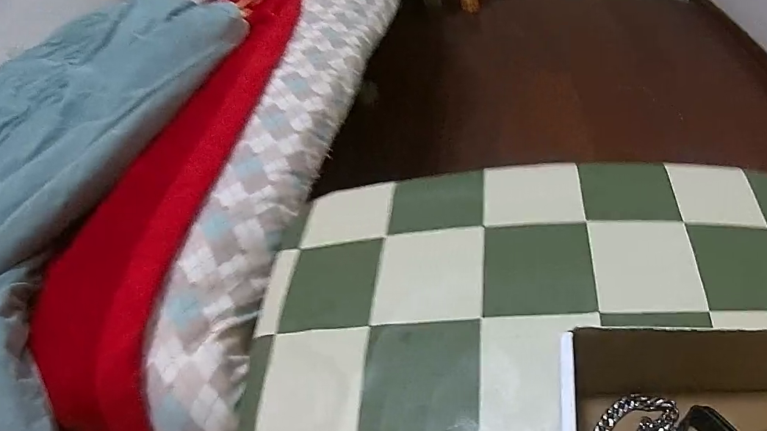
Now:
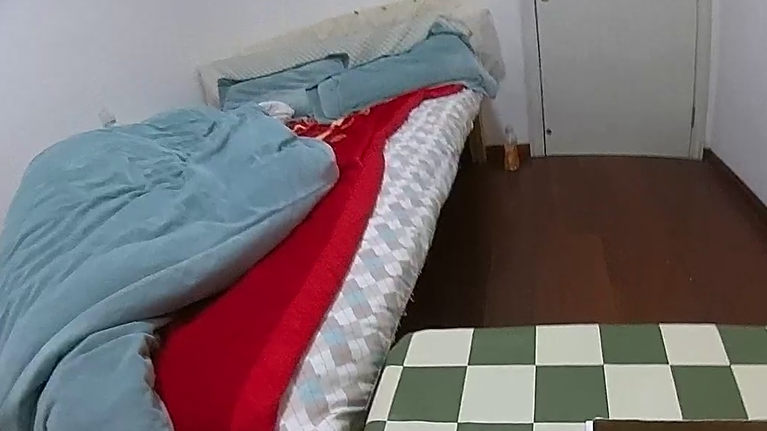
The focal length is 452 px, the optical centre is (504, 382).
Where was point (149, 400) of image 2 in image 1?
[14, 371]
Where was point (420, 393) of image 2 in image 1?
[321, 286]
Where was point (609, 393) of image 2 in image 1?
[596, 266]
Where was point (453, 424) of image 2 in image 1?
[364, 330]
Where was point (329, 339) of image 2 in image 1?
[209, 230]
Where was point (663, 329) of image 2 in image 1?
[670, 171]
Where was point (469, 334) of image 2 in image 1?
[390, 190]
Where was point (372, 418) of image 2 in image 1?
[260, 332]
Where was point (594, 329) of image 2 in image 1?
[571, 170]
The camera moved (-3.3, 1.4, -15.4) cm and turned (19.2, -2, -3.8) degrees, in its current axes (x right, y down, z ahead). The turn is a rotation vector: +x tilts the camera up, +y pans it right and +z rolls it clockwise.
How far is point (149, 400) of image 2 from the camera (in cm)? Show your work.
In image 1: (14, 371)
Lens distortion: too large to triangulate
Depth by eye ≈ 36.8 cm
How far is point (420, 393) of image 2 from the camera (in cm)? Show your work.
In image 1: (321, 286)
Lens distortion: too large to triangulate
Depth by eye ≈ 46.9 cm
